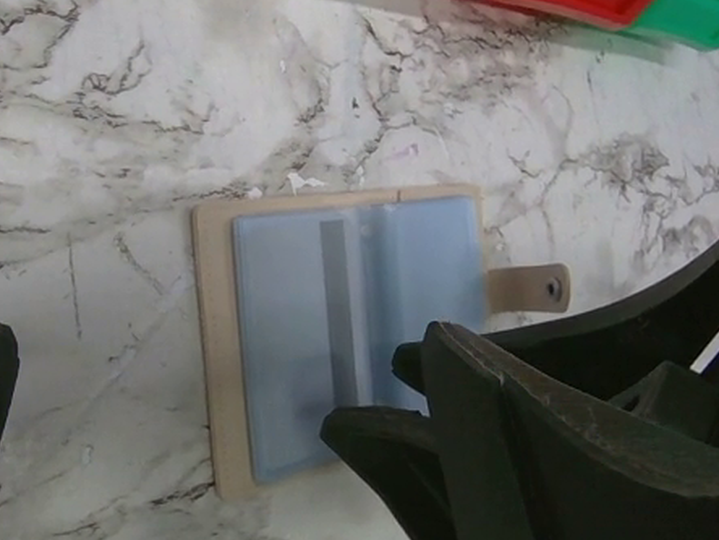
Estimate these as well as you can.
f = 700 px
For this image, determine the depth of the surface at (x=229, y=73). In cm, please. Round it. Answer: ~24 cm
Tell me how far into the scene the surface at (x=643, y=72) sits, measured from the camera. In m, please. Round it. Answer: ~0.47 m
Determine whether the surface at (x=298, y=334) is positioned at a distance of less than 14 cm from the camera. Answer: no
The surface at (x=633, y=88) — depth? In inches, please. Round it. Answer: ~18 in
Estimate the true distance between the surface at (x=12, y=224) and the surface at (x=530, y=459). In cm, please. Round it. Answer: ~16 cm
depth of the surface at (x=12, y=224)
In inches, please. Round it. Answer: ~7 in
